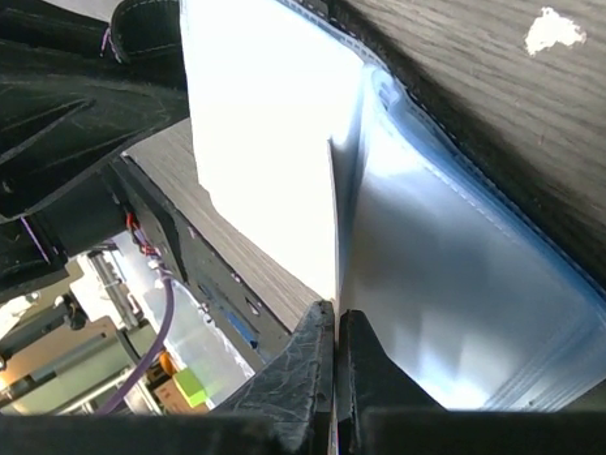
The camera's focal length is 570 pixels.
Roughly how far is the spot at pixel (413, 84) from the spot at pixel (538, 430) in the actual scene?
=> 9.2 cm.
Report the depth value at the spot at pixel (222, 145).
=> 18.0 cm.
Tell me the distance from the viewpoint to the spot at pixel (325, 184).
=> 14.6 cm.
Report the depth value at the spot at pixel (194, 103).
=> 18.1 cm.
